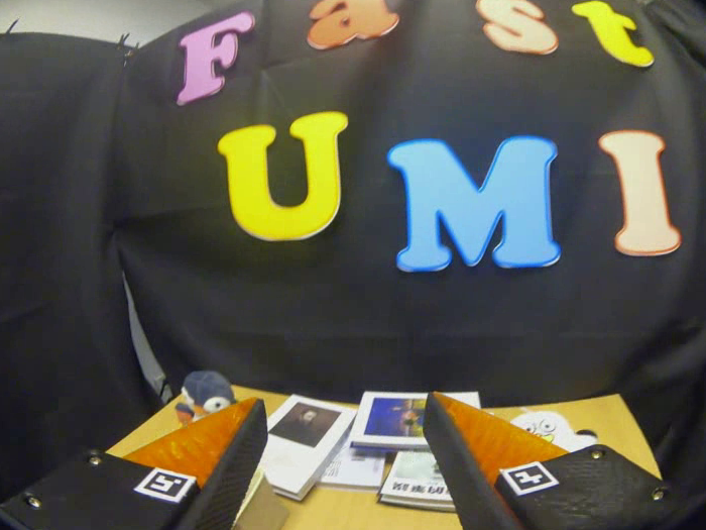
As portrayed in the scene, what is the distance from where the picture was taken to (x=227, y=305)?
3.008 feet

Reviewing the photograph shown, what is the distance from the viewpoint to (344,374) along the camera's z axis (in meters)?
0.846

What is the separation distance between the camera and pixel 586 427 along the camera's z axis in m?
0.512

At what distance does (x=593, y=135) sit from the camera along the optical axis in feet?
1.760

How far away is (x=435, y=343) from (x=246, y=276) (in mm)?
536

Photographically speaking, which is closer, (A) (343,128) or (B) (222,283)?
(A) (343,128)

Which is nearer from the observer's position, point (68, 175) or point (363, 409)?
point (363, 409)

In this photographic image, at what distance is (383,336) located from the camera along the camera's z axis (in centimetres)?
79.1

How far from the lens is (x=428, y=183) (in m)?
0.682

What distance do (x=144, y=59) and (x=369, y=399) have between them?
4.859ft

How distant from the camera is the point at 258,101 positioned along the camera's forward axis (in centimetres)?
76.6

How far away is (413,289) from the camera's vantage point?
743 mm

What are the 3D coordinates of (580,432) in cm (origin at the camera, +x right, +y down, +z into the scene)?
(50.2, 41.2, 50.2)

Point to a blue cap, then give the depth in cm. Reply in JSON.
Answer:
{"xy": [204, 393], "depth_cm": 53.0}

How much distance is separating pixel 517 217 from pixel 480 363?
1.305 ft

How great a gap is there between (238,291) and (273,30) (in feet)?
2.958

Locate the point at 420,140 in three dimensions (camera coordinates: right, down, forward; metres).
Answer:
(0.148, -0.312, 0.670)

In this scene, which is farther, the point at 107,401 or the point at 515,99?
the point at 107,401
